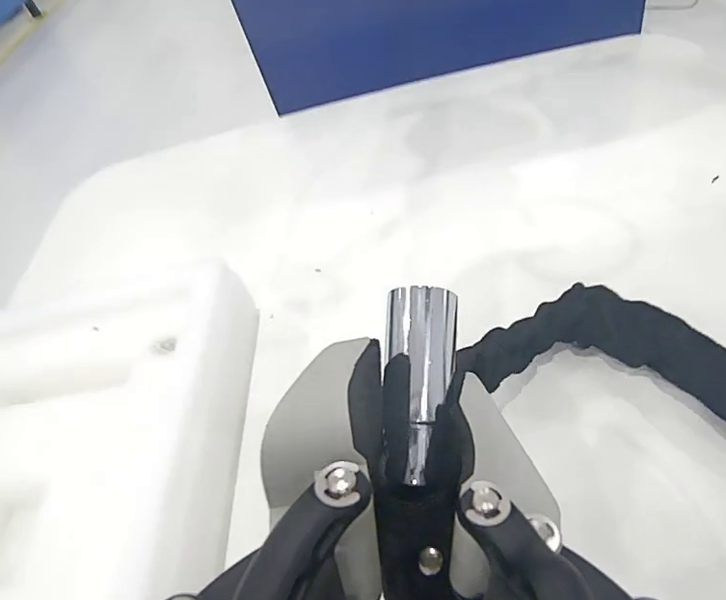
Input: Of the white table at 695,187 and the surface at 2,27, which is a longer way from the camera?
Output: surface at 2,27
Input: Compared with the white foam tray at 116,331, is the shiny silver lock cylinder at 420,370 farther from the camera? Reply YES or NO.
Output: NO
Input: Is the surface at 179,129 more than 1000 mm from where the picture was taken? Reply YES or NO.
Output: YES
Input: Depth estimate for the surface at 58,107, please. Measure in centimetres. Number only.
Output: 269.2
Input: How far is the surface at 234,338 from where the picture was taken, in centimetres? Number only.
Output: 26.5
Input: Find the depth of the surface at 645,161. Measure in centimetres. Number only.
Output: 31.0
